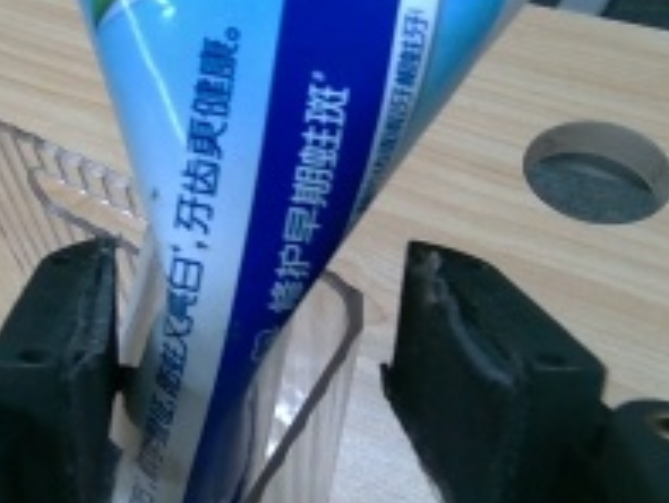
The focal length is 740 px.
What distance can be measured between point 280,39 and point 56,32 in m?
0.32

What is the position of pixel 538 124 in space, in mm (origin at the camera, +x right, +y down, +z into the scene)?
(76, -48, 302)

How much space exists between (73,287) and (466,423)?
48 mm

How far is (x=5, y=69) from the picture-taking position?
33.0 cm

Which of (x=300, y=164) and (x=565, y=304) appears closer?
(x=300, y=164)

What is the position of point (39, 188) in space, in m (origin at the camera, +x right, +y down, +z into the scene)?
(-0.064, -0.014, 0.152)

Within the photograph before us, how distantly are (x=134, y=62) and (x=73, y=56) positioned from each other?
301 mm

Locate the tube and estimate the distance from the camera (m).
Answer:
(297,158), 0.065 m

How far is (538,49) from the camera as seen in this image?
0.33m

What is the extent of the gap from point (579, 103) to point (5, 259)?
225 millimetres

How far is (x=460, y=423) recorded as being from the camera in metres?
0.09

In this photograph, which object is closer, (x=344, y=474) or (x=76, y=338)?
(x=76, y=338)

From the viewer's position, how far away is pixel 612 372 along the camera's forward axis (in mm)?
240

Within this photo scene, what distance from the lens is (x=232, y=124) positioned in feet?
0.21

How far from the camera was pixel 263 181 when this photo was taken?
0.07 m

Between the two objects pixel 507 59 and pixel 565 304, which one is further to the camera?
pixel 507 59

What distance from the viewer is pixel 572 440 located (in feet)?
0.25

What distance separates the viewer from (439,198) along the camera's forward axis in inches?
11.03
